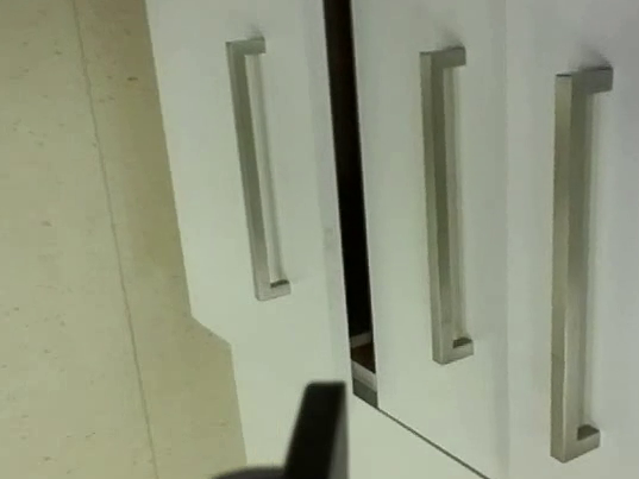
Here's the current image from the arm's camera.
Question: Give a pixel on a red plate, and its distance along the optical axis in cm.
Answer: This photo doesn't show any red plate.

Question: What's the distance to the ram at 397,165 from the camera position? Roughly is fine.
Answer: I can't see the ram here.

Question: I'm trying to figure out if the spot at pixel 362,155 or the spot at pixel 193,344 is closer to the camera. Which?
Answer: The spot at pixel 362,155, it seems.

